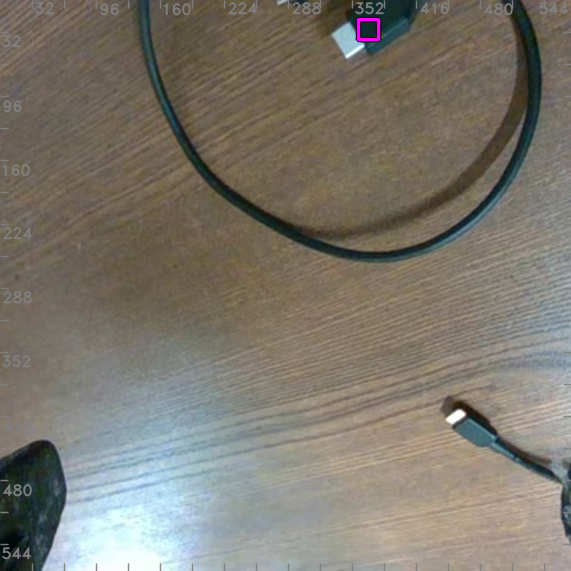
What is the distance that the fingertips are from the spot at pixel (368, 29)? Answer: 7.6 inches
